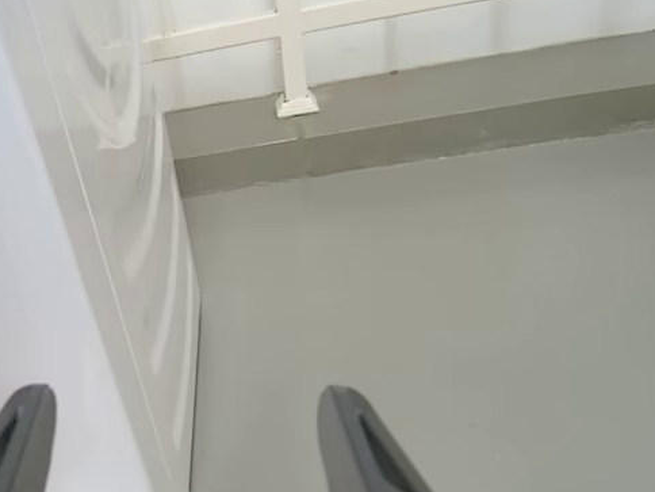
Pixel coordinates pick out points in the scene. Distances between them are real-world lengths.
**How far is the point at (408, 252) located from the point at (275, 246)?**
177 mm or so.

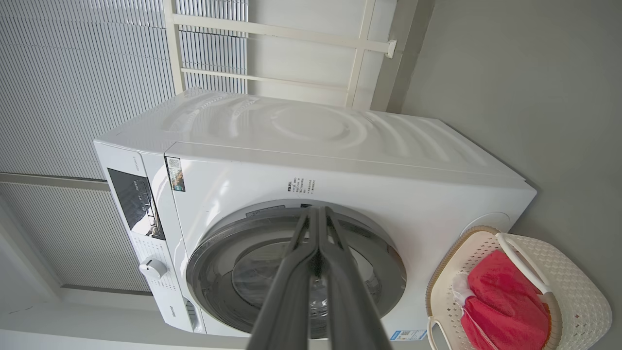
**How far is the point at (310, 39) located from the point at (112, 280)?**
2349 mm or so.

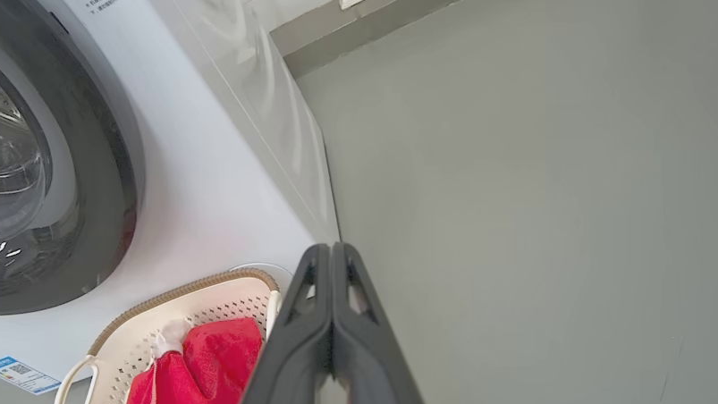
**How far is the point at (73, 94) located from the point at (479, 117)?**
602 mm or so.

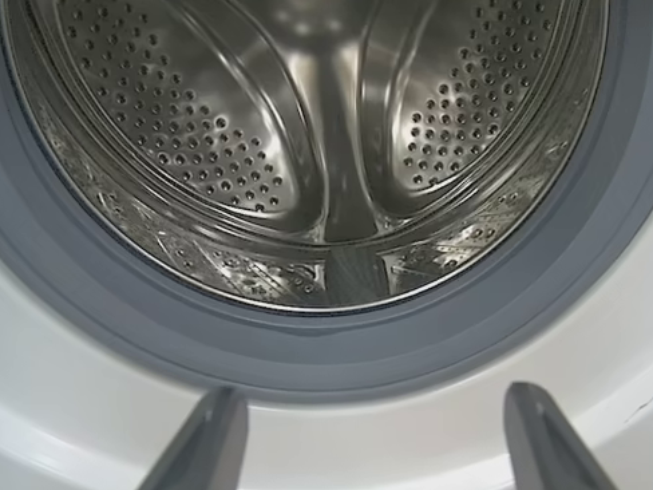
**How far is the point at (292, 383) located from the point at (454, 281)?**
105 mm or so.

